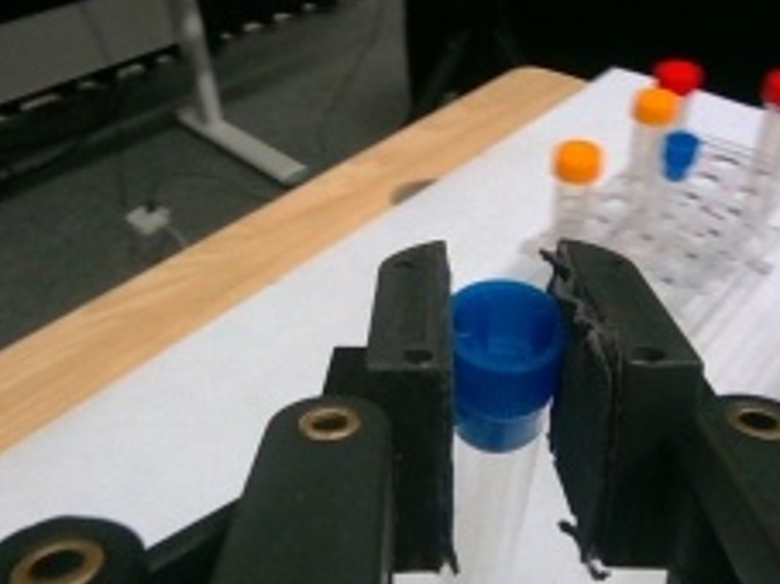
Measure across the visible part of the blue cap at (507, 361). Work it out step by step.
True size: about 2.1 cm
Endpoints: (505, 282), (511, 447)
Apparent size = sqrt((511 - 505)^2 + (447 - 282)^2) = 165 px
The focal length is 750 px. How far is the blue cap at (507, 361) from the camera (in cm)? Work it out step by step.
Distance = focal length * true size / apparent size = 750 * 2.1 / 165 = 9.5 cm
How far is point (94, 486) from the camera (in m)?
0.34
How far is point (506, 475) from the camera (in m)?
0.10
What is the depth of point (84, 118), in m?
2.00
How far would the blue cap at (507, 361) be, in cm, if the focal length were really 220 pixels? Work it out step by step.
Distance = focal length * true size / apparent size = 220 * 2.1 / 165 = 2.8 cm
